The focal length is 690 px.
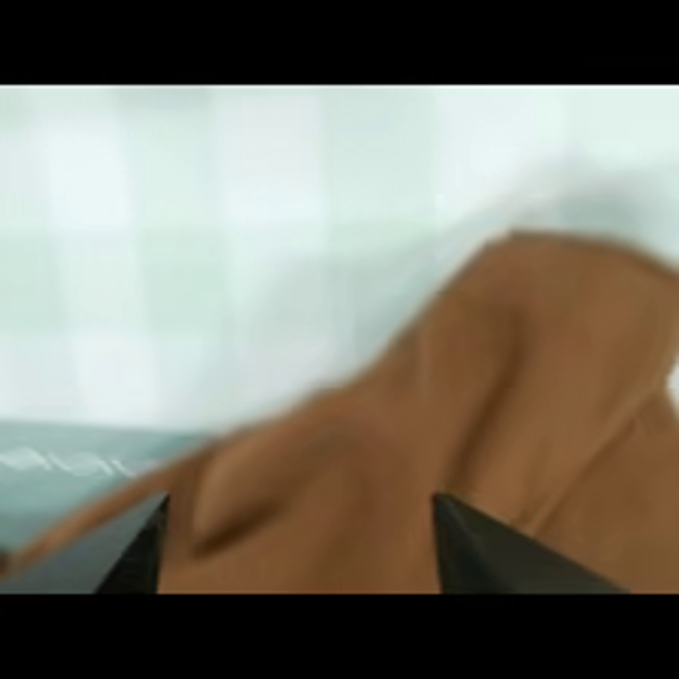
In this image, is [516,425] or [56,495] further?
[56,495]

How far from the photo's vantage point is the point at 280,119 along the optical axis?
257 millimetres

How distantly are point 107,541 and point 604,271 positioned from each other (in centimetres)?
18.2

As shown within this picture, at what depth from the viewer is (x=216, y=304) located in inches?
11.48

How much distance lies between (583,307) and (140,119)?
0.183 metres

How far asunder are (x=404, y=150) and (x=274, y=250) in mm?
63

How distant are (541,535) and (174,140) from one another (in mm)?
212

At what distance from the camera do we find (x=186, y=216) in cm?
28.3

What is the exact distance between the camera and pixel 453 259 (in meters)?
0.253

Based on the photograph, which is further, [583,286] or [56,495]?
[56,495]

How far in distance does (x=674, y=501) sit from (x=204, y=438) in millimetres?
191

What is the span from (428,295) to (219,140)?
10.0 cm

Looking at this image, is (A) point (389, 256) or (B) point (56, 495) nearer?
(A) point (389, 256)

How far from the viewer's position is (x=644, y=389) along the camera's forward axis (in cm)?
24.4

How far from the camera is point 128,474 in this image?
0.338 meters

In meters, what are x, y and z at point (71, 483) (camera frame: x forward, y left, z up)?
(0.353, 0.113, -0.054)

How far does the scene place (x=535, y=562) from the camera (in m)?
0.147

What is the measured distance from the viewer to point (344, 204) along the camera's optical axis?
25.9 cm

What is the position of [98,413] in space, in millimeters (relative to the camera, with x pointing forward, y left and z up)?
(335, 95, -18)

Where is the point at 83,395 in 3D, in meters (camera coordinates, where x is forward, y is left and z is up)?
(0.334, 0.102, -0.009)

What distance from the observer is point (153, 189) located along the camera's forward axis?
28.5 cm
